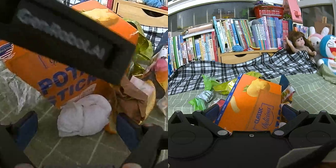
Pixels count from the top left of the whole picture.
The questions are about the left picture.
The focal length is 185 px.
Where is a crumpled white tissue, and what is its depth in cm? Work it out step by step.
Position in the image: (84, 116)
Edges: (57, 119), (110, 111)
Size in pixels = sqrt((110 - 57)^2 + (119 - 111)^2) = 54 px
Physical size ≈ 4.6 cm
Distance from the camera = focal length * physical size / size in pixels = 185 * 4.6 / 54 = 15.8 cm
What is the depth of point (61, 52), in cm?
6.8
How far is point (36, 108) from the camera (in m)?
0.181
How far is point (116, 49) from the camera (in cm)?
7.7
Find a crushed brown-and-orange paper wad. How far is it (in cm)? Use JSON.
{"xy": [133, 96], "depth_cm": 15.8}
